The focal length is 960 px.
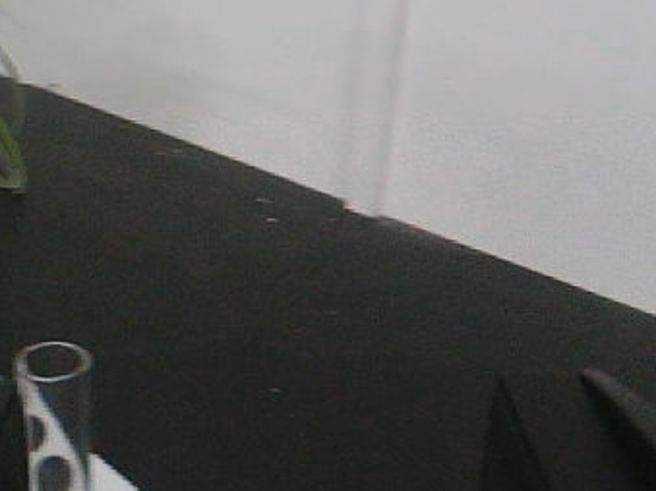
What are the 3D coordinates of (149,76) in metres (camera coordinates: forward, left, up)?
(0.930, 0.176, 0.168)

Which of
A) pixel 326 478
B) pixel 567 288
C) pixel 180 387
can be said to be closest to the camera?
pixel 326 478

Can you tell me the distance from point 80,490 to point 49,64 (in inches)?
33.00

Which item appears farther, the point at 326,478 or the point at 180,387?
the point at 180,387

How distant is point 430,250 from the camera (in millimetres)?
760

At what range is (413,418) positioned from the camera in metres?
0.553

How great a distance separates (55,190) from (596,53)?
1.421 ft

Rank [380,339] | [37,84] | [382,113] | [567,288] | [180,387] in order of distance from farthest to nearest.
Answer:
[37,84], [382,113], [567,288], [380,339], [180,387]

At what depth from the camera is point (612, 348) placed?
2.158ft

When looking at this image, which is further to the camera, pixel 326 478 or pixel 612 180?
pixel 612 180

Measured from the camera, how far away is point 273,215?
2.573 feet

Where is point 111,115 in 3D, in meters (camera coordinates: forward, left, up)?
(0.964, 0.222, 0.134)

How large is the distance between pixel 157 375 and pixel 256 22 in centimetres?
39.4

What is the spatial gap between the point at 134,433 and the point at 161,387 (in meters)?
0.046

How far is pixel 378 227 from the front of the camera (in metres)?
0.791

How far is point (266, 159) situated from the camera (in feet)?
2.876

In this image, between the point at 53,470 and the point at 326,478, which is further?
the point at 326,478

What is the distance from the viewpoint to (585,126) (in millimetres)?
697

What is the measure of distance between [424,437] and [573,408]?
43.8cm

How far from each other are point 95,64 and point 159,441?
22.53 inches

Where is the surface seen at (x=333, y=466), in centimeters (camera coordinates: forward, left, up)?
(50.3, -0.3, -11.4)

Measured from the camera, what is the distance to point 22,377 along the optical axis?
0.222 metres

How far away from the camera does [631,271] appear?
2.336 feet
